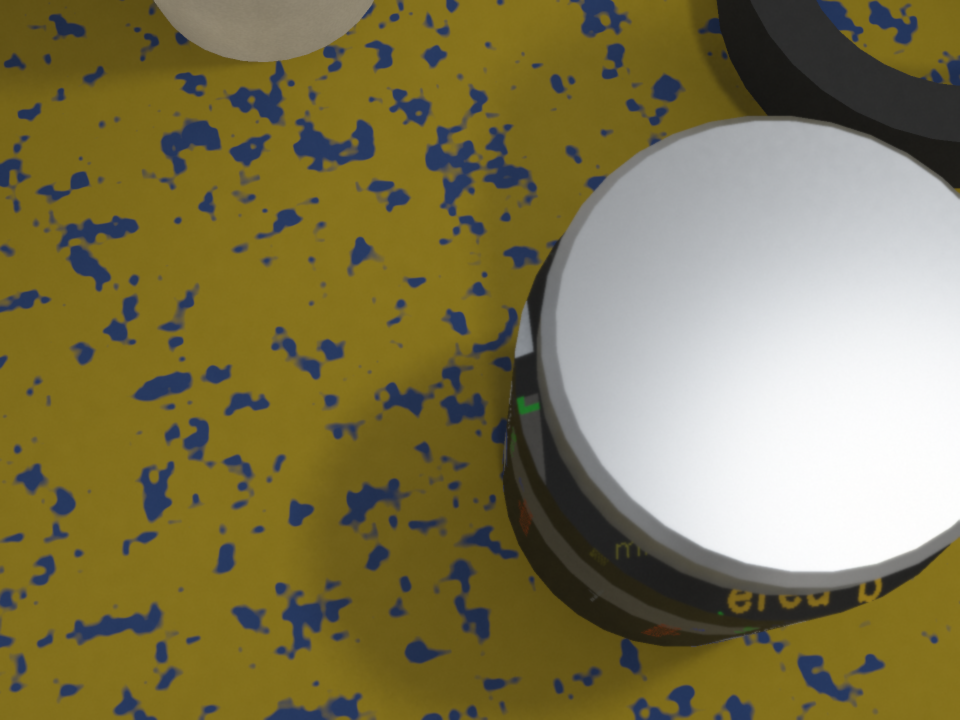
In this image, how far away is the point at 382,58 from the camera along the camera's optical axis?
290 mm

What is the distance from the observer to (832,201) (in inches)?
6.38

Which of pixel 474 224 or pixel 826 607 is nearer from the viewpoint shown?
pixel 826 607

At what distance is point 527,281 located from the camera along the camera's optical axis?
0.895ft

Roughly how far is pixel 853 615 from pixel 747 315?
12.1 centimetres

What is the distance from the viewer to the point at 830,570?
14.7cm

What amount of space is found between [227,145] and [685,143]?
152 mm

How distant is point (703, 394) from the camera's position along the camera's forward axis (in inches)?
6.05

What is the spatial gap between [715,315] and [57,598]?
0.168m

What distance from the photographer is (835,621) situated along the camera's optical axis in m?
0.250

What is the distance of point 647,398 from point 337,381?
125mm

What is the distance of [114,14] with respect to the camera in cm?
29.4

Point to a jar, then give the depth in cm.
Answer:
[741,384], 15.4 cm

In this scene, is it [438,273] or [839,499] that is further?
[438,273]

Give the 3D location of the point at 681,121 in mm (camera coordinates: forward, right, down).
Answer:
(286, 51, -61)

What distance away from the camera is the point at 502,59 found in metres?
0.290

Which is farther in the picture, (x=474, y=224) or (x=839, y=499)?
(x=474, y=224)

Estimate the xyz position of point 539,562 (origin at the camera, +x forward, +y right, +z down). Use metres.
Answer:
(0.229, 0.012, 0.041)
